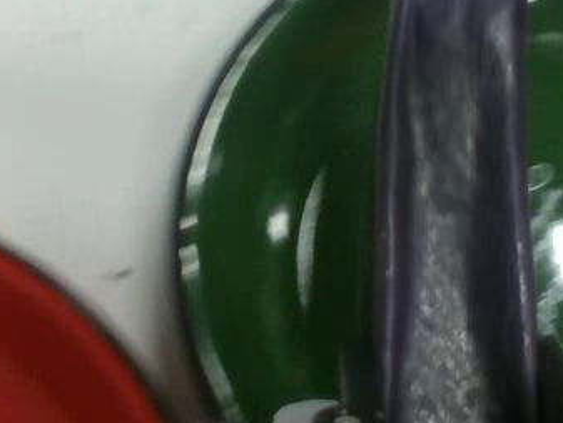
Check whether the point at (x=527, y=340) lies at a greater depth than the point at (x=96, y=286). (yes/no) no
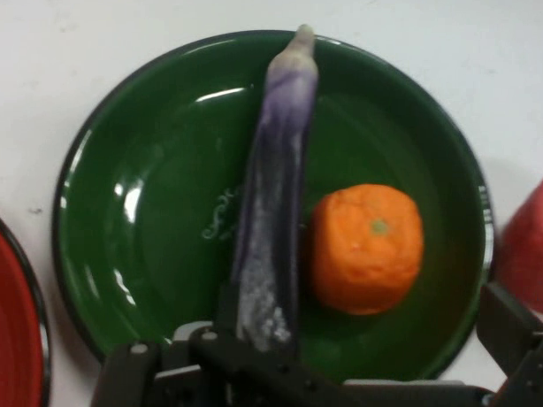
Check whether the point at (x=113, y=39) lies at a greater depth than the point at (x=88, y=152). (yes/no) yes
